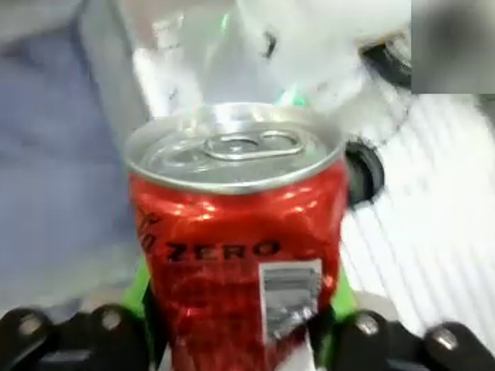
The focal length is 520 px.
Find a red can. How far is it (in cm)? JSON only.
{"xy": [236, 184], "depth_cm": 10.3}
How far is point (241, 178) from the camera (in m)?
0.106
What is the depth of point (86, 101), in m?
0.526
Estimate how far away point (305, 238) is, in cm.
10.4
